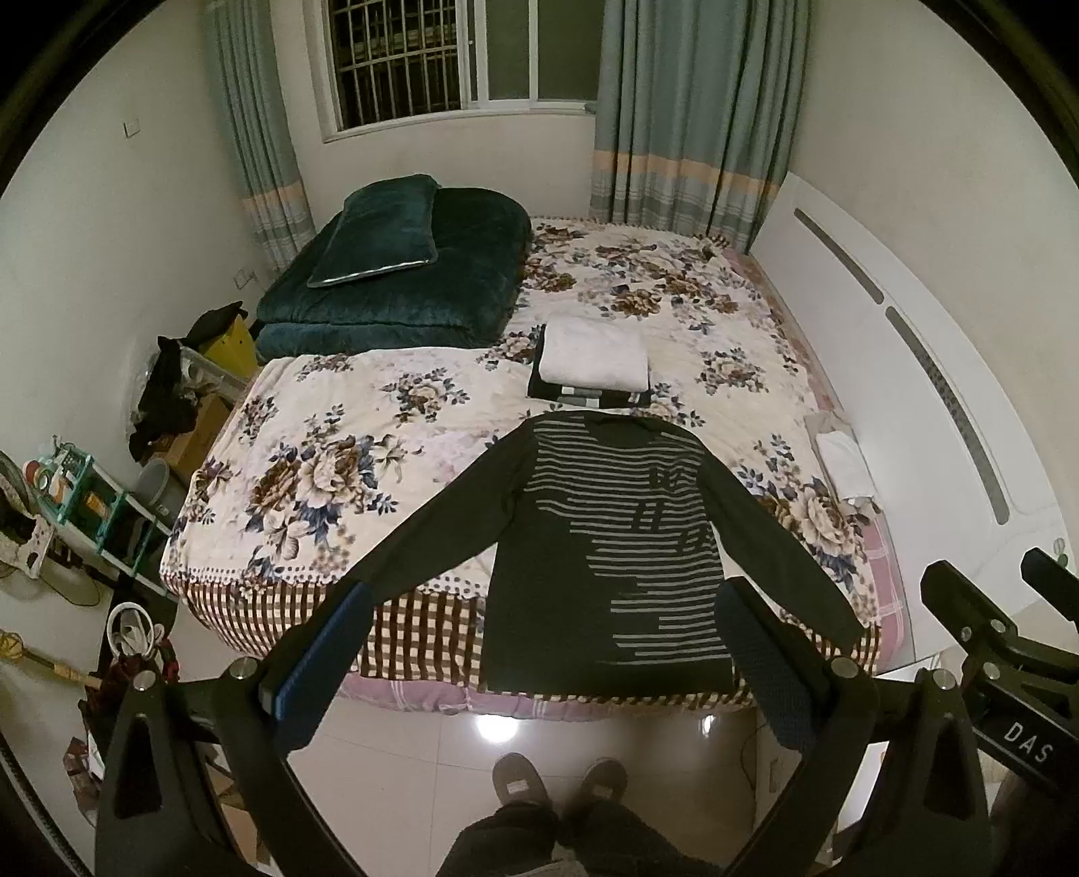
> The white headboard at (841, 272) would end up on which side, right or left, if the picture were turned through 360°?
Right
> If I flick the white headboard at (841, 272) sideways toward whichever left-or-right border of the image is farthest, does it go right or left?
Left
